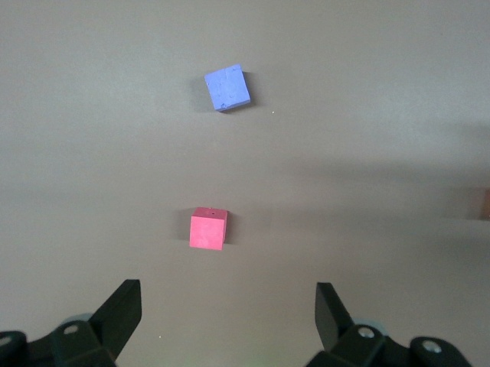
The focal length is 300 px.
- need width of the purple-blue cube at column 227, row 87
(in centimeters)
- 6.2 centimeters
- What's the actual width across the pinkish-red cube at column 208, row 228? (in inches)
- 2.5 inches
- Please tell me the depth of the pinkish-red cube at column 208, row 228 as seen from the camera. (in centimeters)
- 53.1 centimeters
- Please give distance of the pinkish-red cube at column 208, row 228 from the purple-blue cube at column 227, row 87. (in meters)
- 0.245 meters
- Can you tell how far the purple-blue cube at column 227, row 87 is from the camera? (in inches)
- 19.0 inches
